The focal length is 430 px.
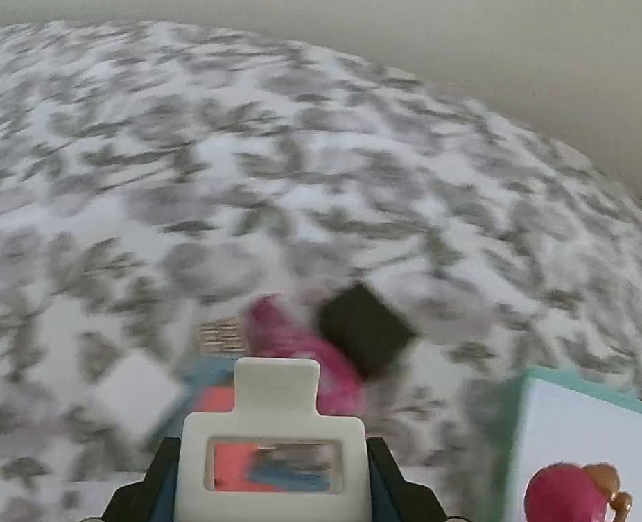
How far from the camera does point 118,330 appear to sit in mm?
245

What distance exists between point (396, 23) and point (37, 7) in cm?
55.5

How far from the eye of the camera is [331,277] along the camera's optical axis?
11.35 inches

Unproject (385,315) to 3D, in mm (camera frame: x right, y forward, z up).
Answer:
(38, 247, -31)

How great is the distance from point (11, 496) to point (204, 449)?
189 millimetres

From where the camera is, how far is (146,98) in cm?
38.2

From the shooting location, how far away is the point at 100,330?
0.24 meters

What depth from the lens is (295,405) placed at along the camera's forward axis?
0.365ft

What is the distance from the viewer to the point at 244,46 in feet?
1.49

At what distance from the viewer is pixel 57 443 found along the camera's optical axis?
19.8 cm

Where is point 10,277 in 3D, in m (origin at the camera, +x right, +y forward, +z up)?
(-0.226, 0.253, -0.002)

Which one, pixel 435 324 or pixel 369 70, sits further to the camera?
pixel 369 70

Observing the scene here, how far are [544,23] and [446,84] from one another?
0.15 m

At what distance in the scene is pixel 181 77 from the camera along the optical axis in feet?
1.33

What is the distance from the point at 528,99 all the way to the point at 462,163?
180 millimetres

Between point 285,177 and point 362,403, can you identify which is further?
point 285,177

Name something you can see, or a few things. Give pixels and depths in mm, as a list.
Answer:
- white clip [275, 474]: 198 mm
- floral cloth [64, 211]: 287 mm

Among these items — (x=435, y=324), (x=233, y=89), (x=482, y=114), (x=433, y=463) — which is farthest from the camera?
(x=482, y=114)
